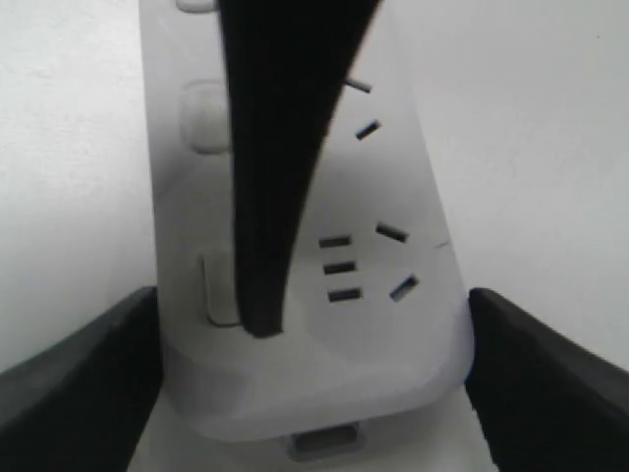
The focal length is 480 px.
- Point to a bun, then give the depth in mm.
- I can't find the bun in this picture.
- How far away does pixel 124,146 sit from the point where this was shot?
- 145 mm from the camera.
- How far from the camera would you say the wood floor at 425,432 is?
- I can't tell, because I don't see any wood floor.
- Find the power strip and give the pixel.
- 393,334
